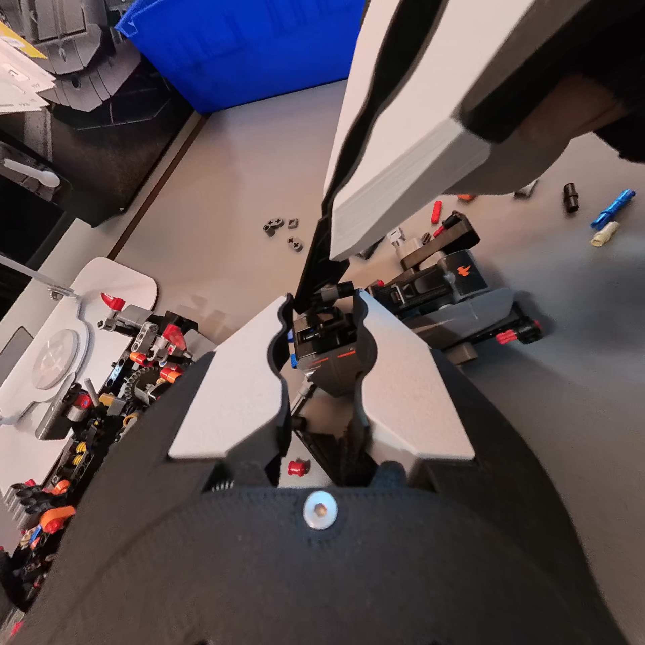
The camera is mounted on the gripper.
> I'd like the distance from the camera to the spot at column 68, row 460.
I'd estimate 17.9 centimetres.
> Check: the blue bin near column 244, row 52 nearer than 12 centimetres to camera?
No.
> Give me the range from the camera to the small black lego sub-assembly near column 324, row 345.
14.4 centimetres from the camera.
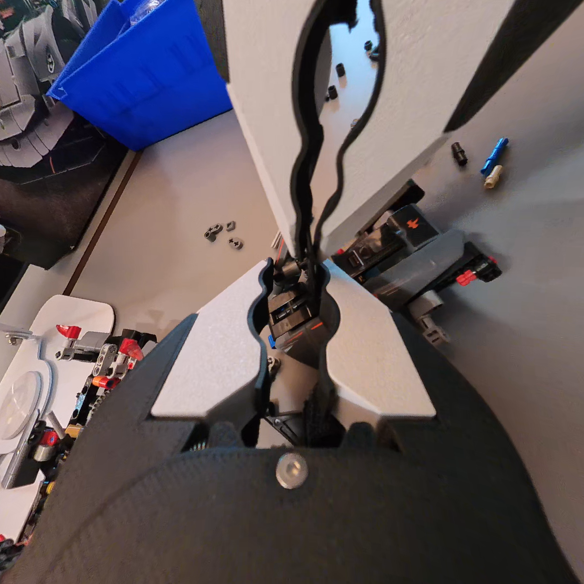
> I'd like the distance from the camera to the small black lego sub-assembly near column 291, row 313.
I'd estimate 14.8 centimetres.
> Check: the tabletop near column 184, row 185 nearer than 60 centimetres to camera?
Yes.
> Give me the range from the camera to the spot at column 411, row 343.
8.1 centimetres from the camera.
